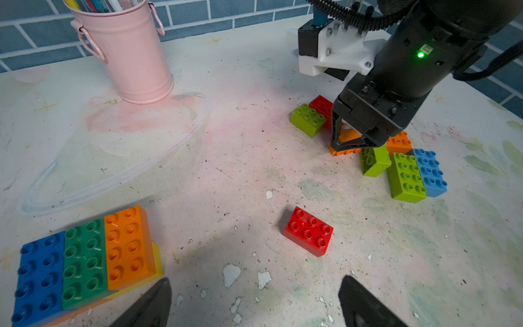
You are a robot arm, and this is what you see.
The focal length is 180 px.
Would the lime eight-stud brick at pixel (406,176) remain out ahead of the end effector after it moves 380 mm forward? Answer: no
whats the distance gripper tips -> the light blue brick at pixel (429,172) Answer: roughly 290 mm
How far apart sideways are the gripper tips and the lime eight-stud brick at pixel (406,176), and in what direction? Answer: I'd say 203 mm right.
distance left right from fingers to the part-built slab at pixel (85,260)? Answer: It comes to 149 mm left.
Find: distance between gripper tips and the single red studded brick at pixel (308,230). Answer: About 120 mm straight-line.
how far do I still have to push forward to be even with the part-built slab at pixel (85,260) Answer: Looks like 49 mm.
